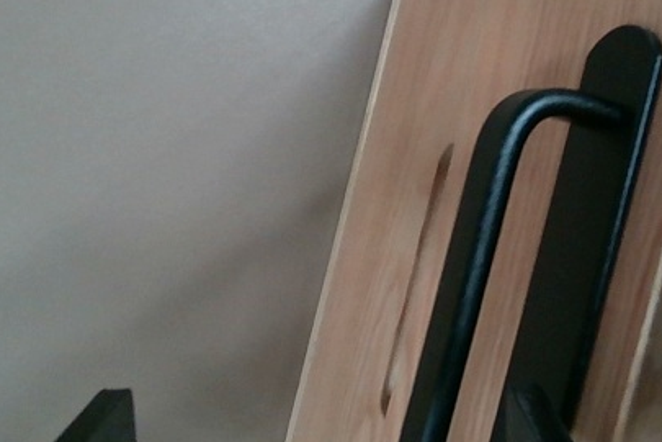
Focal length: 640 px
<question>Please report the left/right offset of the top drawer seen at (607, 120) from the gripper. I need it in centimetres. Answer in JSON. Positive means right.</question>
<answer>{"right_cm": 7}</answer>
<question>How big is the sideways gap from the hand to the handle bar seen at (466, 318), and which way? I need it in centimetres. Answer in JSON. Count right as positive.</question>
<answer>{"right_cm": 4}</answer>
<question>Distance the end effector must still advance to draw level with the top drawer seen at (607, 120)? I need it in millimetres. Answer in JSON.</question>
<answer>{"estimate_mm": 6}</answer>
